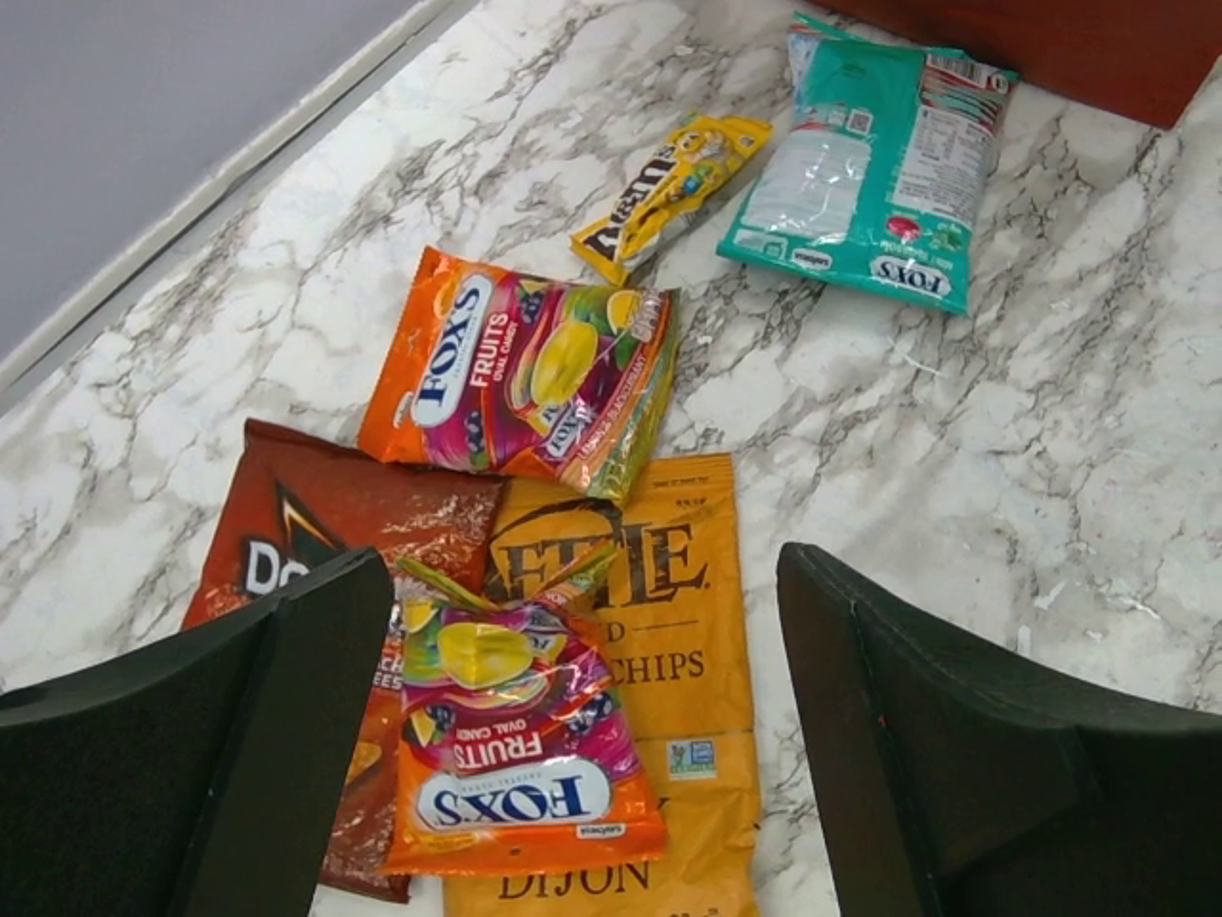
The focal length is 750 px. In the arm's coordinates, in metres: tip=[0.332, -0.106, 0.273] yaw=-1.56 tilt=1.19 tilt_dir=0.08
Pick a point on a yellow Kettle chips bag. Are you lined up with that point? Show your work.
Yellow Kettle chips bag: pixel (673, 616)
Where the gripper would land if lowered straight down: (690, 647)
Error right in the picture ≈ -0.009 m
Error up in the picture ≈ 0.017 m
Picture right, in the arm's axes = (cos(yaw), sin(yaw)) = (cos(-1.56), sin(-1.56)) = (0.011, -1.000)
Picture up, in the arm's axes = (-sin(yaw), cos(yaw)) = (1.000, 0.011)
Move = error right × picture right + error up × picture up = -0.009 × (0.011, -1.000) + 0.017 × (1.000, 0.011) = (0.017, 0.009) m
New position = tip + move = (0.332, -0.106) + (0.017, 0.009) = (0.349, -0.097) m
Distance to move = √(0.017² + 0.009²) = 0.019 m
Lined up (within 0.02 m)? 0.019 < 0.02, so yes
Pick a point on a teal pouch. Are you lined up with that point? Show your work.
Teal pouch: pixel (863, 201)
Where the gripper would land if lowered straight down: (690, 647)
Error right in the picture ≈ 0.105 m
Error up in the picture ≈ 0.230 m
Picture right, in the arm's axes = (cos(yaw), sin(yaw)) = (cos(-1.56), sin(-1.56)) = (0.011, -1.000)
Picture up, in the arm's axes = (-sin(yaw), cos(yaw)) = (1.000, 0.011)
Move = error right × picture right + error up × picture up = 0.105 × (0.011, -1.000) + 0.230 × (1.000, 0.011) = (0.231, -0.102) m
New position = tip + move = (0.332, -0.106) + (0.231, -0.102) = (0.563, -0.208) m
Distance to move = √(0.231² + (-0.102)²) = 0.253 m
Lined up (within 0.02 m)? 0.253 ≥ 0.02, so no
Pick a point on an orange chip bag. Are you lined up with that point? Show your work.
Orange chip bag: pixel (516, 373)
Where the gripper would land if lowered straight down: (690, 647)
Error right in the picture ≈ -0.086 m
Error up in the picture ≈ 0.145 m
Picture right, in the arm's axes = (cos(yaw), sin(yaw)) = (cos(-1.56), sin(-1.56)) = (0.011, -1.000)
Picture up, in the arm's axes = (-sin(yaw), cos(yaw)) = (1.000, 0.011)
Move = error right × picture right + error up × picture up = -0.086 × (0.011, -1.000) + 0.145 × (1.000, 0.011) = (0.144, 0.088) m
New position = tip + move = (0.332, -0.106) + (0.144, 0.088) = (0.476, -0.018) m
Distance to move = √(0.144² + 0.088²) = 0.169 m
Lined up (within 0.02 m)? 0.169 ≥ 0.02, so no
